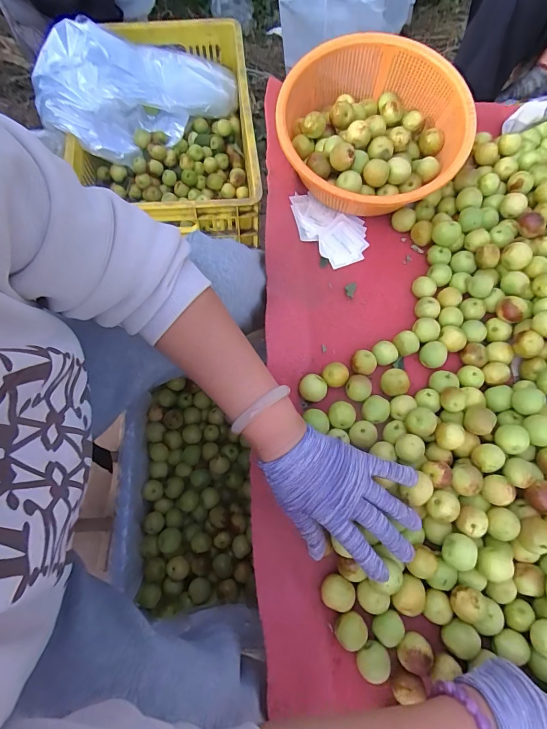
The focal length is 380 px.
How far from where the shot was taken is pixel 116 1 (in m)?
1.107

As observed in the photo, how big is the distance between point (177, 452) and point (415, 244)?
507 millimetres

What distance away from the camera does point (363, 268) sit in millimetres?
568

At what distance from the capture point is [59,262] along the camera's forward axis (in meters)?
0.276

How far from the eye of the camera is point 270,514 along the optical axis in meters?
0.442

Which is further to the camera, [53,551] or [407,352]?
[407,352]

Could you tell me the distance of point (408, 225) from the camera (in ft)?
1.908

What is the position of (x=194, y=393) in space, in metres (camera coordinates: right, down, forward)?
(-0.143, 0.052, 0.690)

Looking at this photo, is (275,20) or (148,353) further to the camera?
(275,20)

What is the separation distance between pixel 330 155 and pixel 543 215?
31.9 cm

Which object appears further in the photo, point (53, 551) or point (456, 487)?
point (456, 487)

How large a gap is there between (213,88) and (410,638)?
1.073 metres

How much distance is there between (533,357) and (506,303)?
0.076 m

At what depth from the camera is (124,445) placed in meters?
0.591

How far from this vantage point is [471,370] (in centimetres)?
48.7

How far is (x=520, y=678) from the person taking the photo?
32.9 centimetres

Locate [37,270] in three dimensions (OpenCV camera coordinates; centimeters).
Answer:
(-16.7, -6.6, 27.1)

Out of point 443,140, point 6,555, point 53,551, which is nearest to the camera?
point 6,555

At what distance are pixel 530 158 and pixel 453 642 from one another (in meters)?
0.664

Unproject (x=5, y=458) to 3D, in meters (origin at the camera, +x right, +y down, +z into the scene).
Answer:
(-0.176, 0.062, 0.251)

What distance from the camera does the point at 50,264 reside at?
0.273 m

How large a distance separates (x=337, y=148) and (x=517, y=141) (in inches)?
12.23

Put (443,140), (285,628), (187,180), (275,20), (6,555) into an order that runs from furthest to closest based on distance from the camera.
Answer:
(275,20) → (187,180) → (443,140) → (285,628) → (6,555)
